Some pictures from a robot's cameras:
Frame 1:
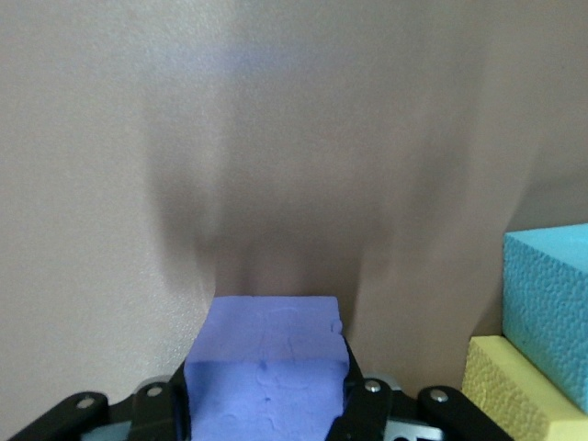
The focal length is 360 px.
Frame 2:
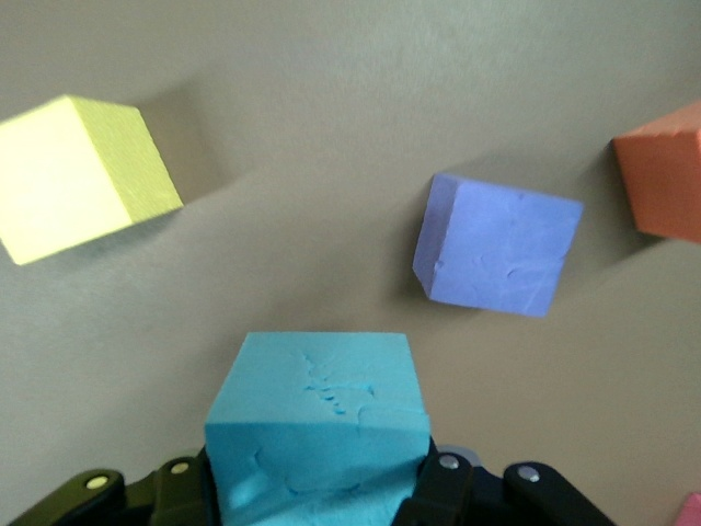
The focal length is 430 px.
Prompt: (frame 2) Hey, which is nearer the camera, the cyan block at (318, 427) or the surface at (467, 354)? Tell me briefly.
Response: That would be the cyan block at (318, 427).

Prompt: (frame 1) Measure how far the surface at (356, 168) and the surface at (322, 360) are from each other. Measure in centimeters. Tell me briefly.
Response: Somewhere around 8.7 cm.

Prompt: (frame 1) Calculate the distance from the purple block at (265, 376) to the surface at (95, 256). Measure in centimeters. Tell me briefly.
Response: Somewhere around 9.8 cm.

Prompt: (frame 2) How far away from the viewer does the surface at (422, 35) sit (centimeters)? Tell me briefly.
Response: Depth: 22.7 cm.

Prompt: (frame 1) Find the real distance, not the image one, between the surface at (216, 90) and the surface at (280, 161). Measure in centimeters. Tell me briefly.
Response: Best guess: 4.0 cm.

